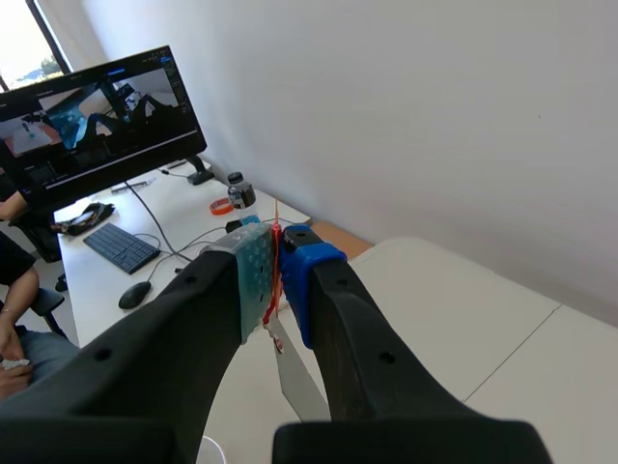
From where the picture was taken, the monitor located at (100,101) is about 47in away.
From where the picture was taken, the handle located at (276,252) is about 5in away.
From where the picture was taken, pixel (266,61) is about 39in away.
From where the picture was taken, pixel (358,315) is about 3in away.
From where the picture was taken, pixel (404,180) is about 31in away.
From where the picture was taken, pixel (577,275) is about 23in away.
